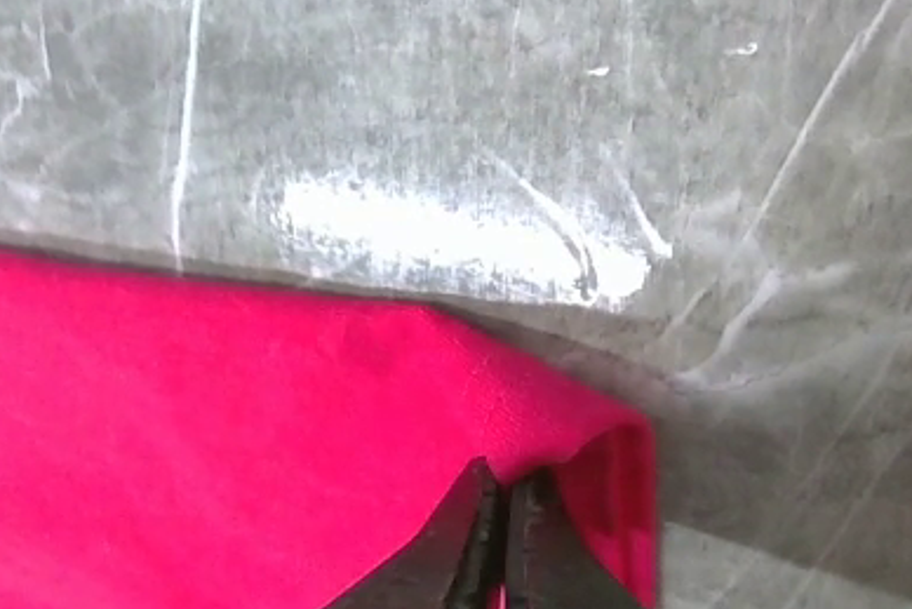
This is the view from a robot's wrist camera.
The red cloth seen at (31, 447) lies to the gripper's left.
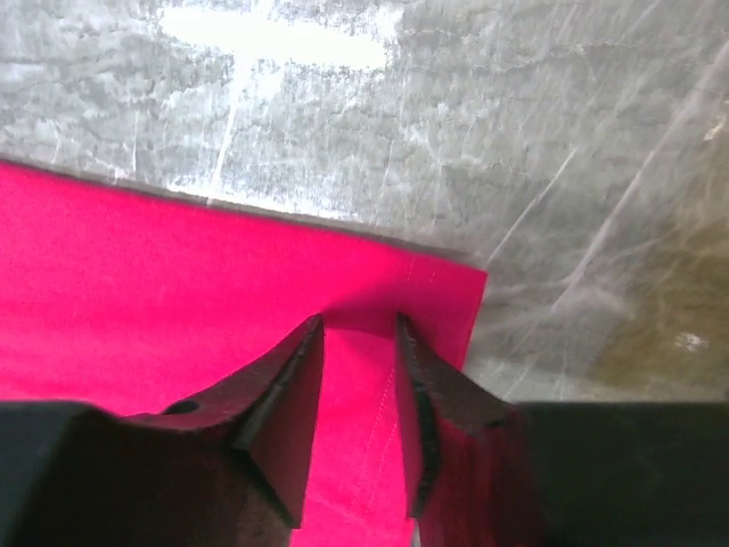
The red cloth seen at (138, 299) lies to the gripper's left.
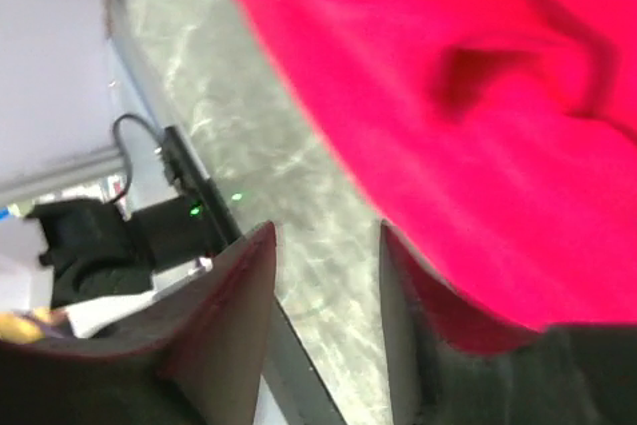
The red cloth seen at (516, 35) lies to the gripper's right.
